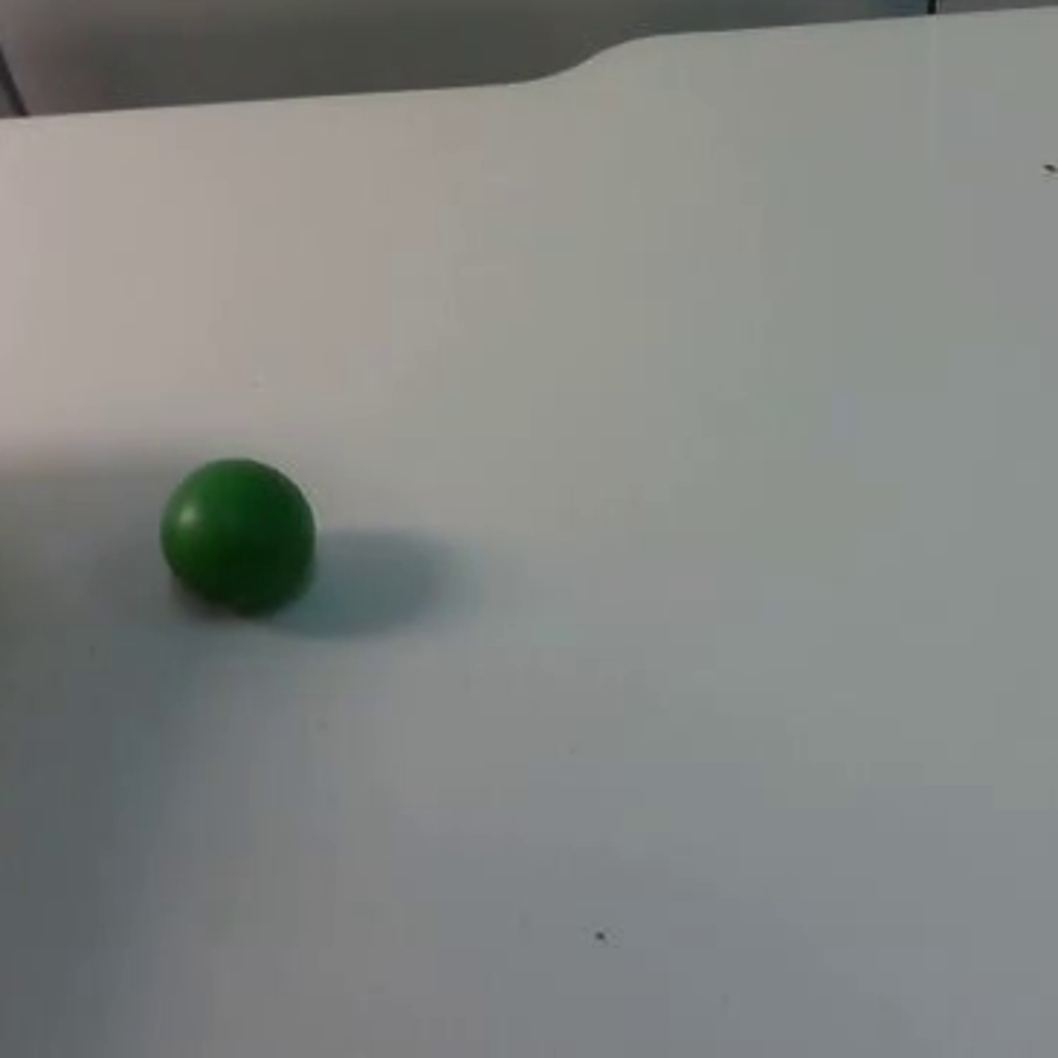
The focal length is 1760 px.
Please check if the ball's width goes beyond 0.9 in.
Yes.
